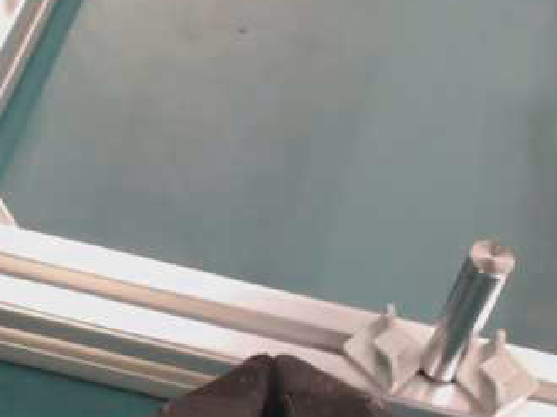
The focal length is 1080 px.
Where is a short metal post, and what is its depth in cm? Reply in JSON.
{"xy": [486, 265], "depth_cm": 27.7}
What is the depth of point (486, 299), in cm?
28.5
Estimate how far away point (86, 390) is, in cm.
33.6
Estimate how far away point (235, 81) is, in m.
0.419
